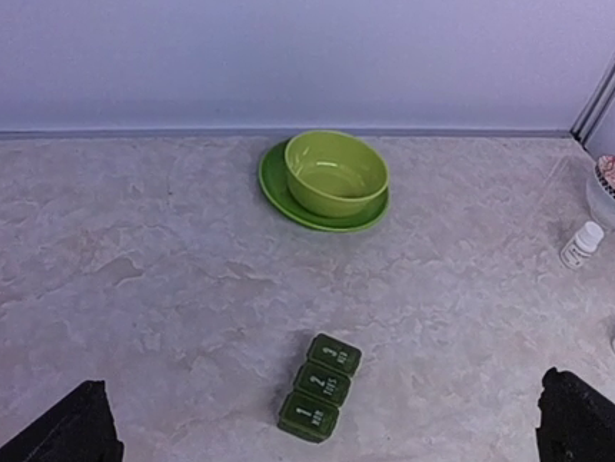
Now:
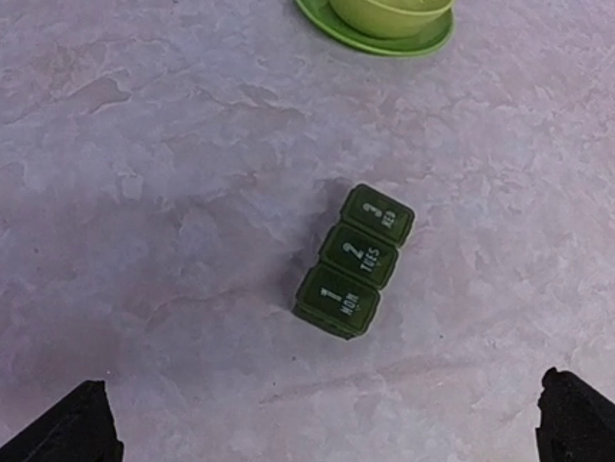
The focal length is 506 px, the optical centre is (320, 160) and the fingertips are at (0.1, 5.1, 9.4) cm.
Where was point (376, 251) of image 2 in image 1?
[334, 380]
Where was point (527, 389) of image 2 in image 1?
out of view
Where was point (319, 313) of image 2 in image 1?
[296, 425]
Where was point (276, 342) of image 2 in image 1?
[267, 448]
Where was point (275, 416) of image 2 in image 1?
out of view
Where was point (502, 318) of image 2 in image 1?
[436, 422]
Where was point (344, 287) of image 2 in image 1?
[312, 407]
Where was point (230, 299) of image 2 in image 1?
[231, 420]
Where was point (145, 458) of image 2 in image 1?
out of view
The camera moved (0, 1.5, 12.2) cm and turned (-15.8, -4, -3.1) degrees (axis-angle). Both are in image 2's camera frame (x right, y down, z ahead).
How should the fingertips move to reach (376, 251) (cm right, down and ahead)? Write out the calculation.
Match in image 1: (334, 380)
Lens distortion: too large to triangulate
Estimated depth ≈ 28.1 cm
Right of the camera = (x - centre x) * depth / focal length = (376 - 320) * 28.1 / 506 = 3.1 cm
Down from the camera = (y - centre y) * depth / focal length = (251 - 160) * 28.1 / 506 = 5.1 cm
Offset = (right, down, depth) - fingertips = (3.1, 5.1, 28.1) - (0.1, 5.1, 9.4) = (3.0, 0.0, 18.7) cm
If I closed now, would that point be between the fingertips? no
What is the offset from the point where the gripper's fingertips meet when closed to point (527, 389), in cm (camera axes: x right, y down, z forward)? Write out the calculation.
Match in image 1: out of view, so can't triangulate
Estimated depth ≈ 27.6 cm
Right of the camera ≈ 12.9 cm
Down from the camera ≈ 14.3 cm
Offset = (right, down, depth) - fingertips = (12.9, 14.3, 27.6) - (0.1, 5.1, 9.4) = (12.8, 9.2, 18.2) cm
If I closed now, would that point be between the fingertips? no
